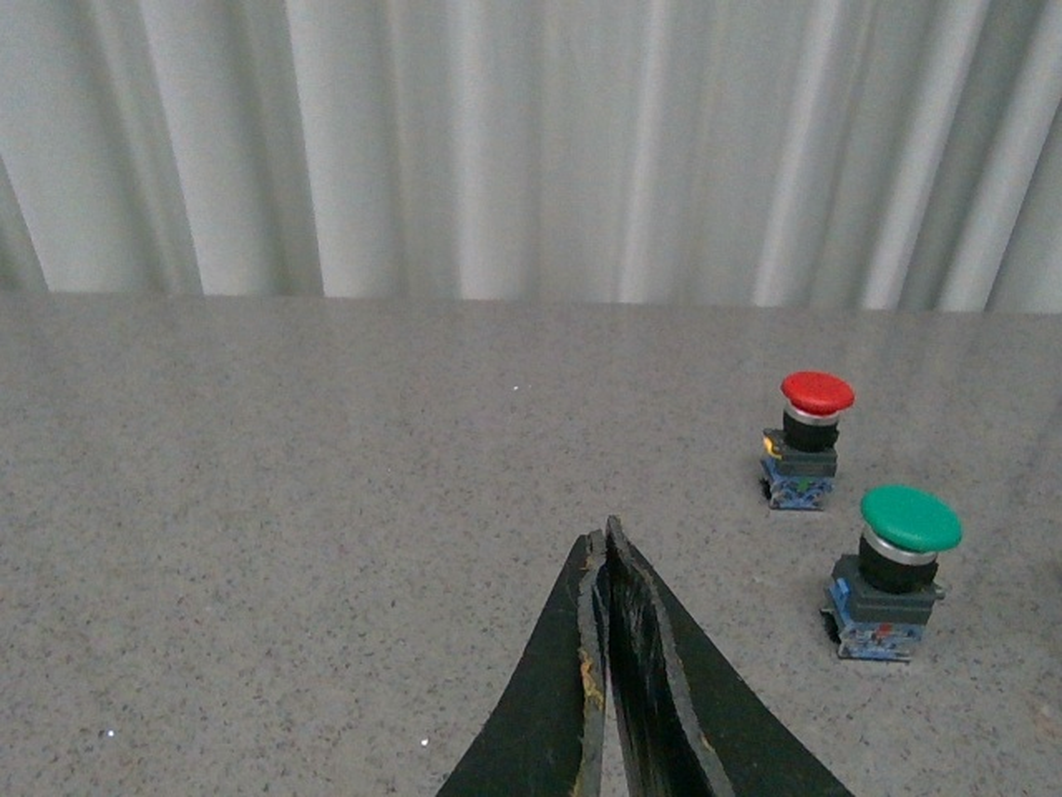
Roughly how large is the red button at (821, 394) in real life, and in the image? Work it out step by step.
Real size ≈ 3.6 cm
Edge pixels: (784, 394), (853, 394)
Size in pixels = 853 - 784 = 69 px
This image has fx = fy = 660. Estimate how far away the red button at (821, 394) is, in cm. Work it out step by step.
Depth = focal length × real size / size in pixels = 660 × 3.6 / 69 = 34.4 cm
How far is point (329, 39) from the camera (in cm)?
57.1
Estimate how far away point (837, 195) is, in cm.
63.8
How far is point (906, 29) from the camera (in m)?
0.569
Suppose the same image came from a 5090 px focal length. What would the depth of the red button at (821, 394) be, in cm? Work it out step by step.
Depth = focal length × real size / size in pixels = 5090 × 3.6 / 69 = 265.6 cm
